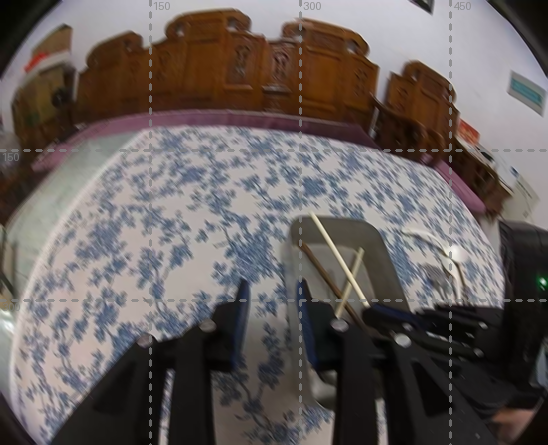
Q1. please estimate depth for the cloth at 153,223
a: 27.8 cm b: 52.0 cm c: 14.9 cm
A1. a

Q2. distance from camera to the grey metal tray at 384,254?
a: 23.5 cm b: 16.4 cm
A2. a

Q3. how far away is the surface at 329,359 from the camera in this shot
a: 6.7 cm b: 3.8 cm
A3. a

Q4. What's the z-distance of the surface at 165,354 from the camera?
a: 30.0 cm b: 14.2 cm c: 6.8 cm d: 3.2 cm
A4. c

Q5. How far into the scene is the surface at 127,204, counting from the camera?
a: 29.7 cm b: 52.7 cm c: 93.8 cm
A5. a

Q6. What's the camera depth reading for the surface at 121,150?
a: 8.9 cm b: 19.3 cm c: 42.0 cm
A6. c

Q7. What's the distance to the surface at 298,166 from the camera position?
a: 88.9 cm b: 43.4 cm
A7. b

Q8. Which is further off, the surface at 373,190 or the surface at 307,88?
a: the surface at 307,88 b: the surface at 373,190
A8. a

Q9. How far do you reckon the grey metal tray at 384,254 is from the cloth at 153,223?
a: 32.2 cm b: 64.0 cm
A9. a

